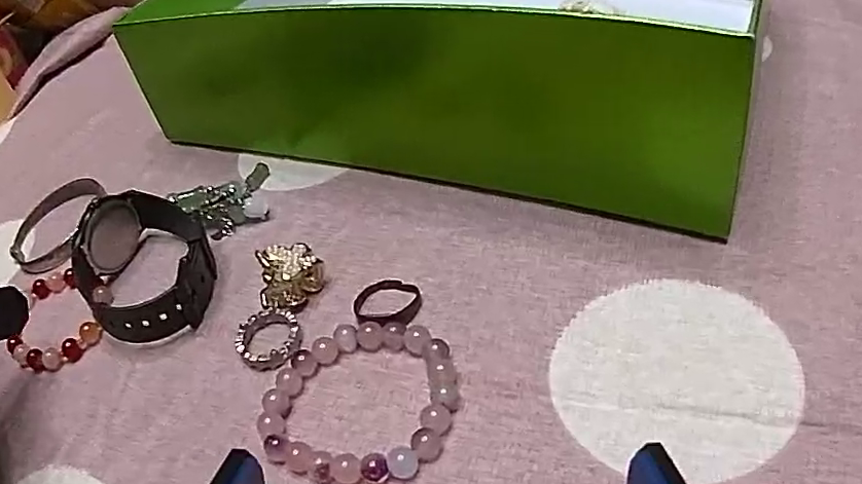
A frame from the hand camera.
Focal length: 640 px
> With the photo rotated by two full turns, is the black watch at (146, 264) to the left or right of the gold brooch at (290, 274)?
left
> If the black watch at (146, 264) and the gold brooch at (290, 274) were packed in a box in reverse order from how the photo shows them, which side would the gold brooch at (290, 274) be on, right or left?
left
